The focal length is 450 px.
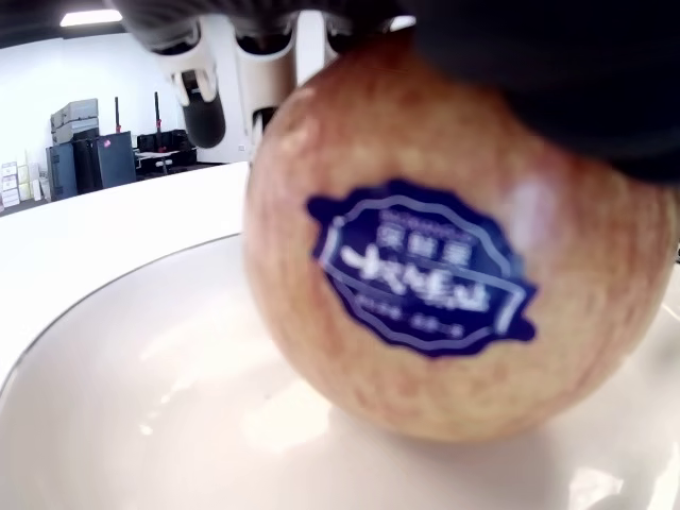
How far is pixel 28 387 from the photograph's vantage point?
0.374 feet

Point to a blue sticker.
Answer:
[424,266]

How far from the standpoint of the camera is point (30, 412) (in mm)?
104
